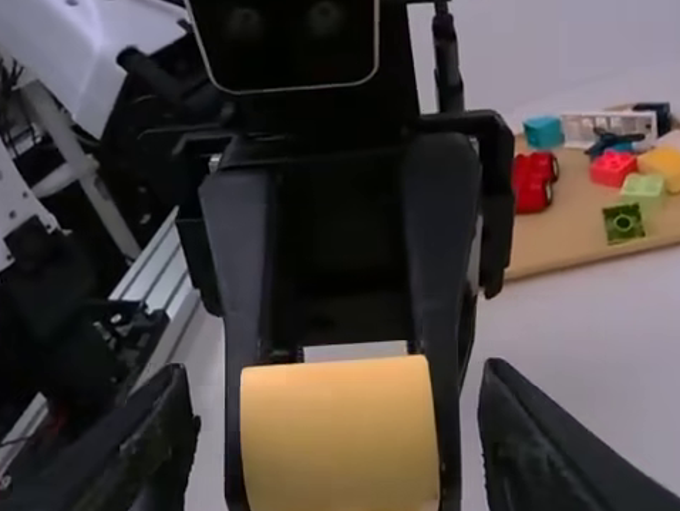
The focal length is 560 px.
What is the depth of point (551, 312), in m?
0.44
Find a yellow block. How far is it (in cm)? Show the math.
Position in the image: (339, 447)
Edge pixels: (241, 446), (434, 438)
Apparent span = sqrt((434 - 241)^2 + (446 - 438)^2) = 193 px
Physical span ≈ 3.1 cm
Depth = focal length * physical span / apparent span = 560 * 3.1 / 193 = 9.0 cm
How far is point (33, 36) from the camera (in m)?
0.26
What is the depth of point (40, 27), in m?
0.26
